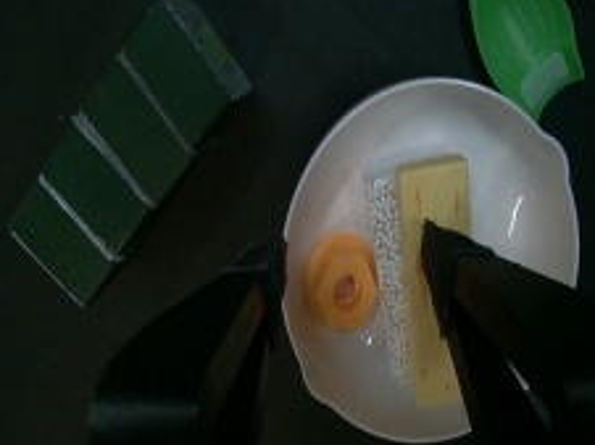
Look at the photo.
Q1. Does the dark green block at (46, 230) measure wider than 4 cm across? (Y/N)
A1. N

